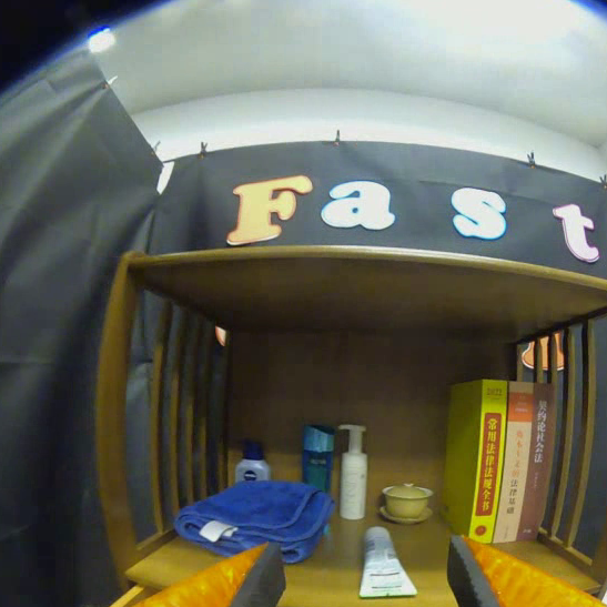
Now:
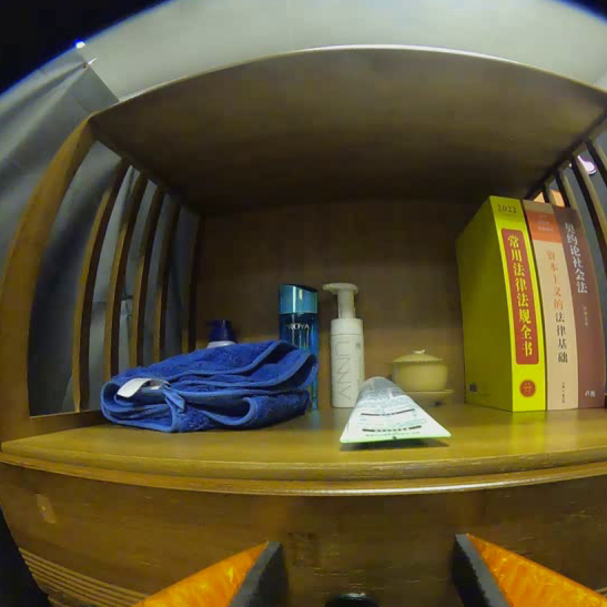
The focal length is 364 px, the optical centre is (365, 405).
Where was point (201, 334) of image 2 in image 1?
[233, 443]
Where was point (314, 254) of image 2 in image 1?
[330, 383]
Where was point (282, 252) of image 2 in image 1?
[302, 378]
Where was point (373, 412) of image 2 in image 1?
[376, 572]
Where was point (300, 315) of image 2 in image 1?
[319, 453]
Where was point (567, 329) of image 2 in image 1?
[518, 490]
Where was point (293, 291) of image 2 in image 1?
[315, 432]
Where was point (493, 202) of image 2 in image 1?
[484, 385]
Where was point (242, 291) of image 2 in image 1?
[267, 410]
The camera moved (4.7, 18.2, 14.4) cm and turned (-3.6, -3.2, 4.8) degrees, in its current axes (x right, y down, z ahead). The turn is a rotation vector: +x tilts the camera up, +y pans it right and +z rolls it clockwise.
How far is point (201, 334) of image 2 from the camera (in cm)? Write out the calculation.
Match in image 1: (233, 443)
Lens distortion: too large to triangulate
Depth: about 50.2 cm
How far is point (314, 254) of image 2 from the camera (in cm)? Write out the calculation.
Match in image 1: (330, 383)
Lens distortion: too large to triangulate
Depth: about 49.0 cm
